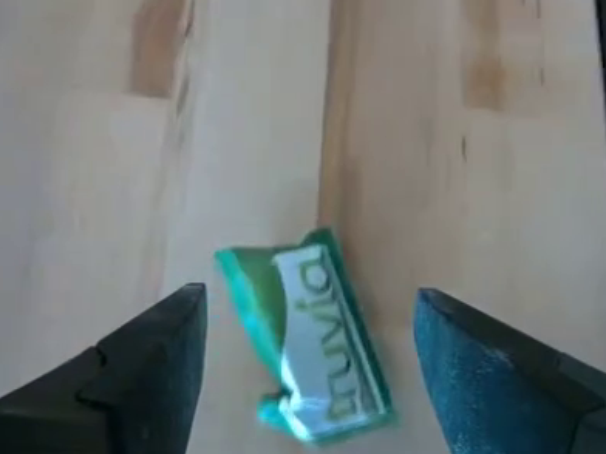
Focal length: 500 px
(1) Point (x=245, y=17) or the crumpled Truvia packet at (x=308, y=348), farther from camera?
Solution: Point (x=245, y=17)
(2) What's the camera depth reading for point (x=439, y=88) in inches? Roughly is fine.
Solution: 6 inches
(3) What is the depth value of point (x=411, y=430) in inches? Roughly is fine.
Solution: 5 inches
